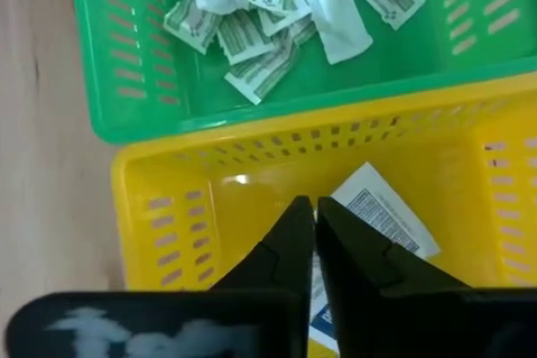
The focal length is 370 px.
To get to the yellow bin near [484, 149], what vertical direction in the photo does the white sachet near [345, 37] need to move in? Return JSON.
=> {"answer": "down"}
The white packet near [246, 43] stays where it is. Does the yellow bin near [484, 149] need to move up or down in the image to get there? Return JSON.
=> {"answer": "up"}
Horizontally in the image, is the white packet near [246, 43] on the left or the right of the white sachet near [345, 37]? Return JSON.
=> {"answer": "left"}
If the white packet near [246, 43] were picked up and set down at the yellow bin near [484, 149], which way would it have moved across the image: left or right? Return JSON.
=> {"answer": "right"}
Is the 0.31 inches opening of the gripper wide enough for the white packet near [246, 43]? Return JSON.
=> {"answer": false}
